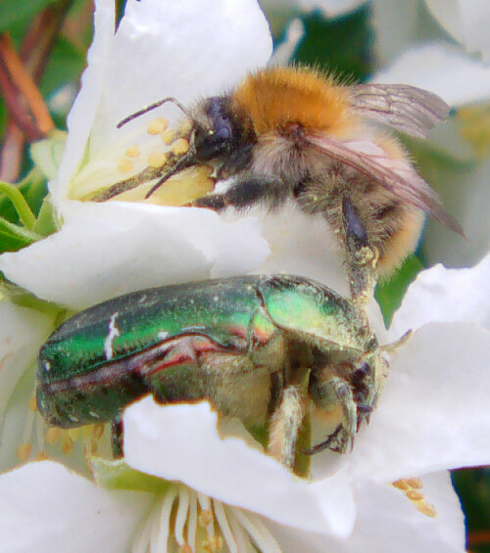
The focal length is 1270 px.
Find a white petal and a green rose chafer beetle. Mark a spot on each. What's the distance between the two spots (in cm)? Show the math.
White petal: pixel (230, 468), depth ≈ 5.5 cm
Green rose chafer beetle: pixel (220, 356), depth ≈ 5.9 cm
Difference across the image ≈ 0.5 cm
Depth difference = 5.9 - 5.5 = 0.4 cm
Total distance = √(difference across the image² + depth difference²) = √(0.5² + 0.4²) = 0.6 cm
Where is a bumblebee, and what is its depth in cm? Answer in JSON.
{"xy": [316, 159], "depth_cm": 7.5}
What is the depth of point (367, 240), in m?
0.076
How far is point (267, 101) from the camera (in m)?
0.074
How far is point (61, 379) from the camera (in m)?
0.060
